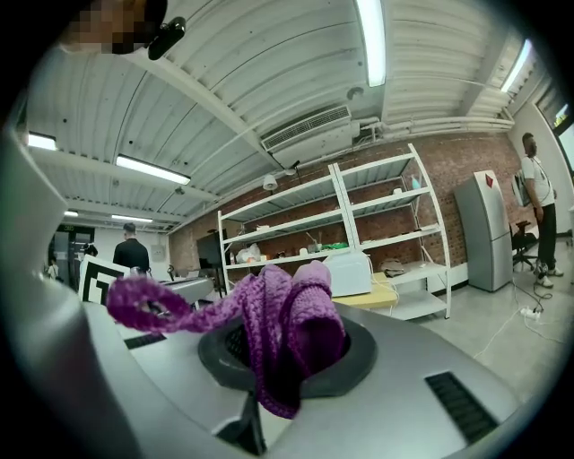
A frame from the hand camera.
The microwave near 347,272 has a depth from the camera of 81 centimetres.
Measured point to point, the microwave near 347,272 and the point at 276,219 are 186 centimetres apart.
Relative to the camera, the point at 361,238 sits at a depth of 189 centimetres.
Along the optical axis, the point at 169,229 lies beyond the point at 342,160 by 219 centimetres.
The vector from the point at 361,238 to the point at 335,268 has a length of 131 centimetres.
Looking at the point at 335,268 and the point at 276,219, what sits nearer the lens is the point at 335,268.
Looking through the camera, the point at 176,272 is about 402 centimetres away.
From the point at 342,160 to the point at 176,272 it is 609 centimetres.
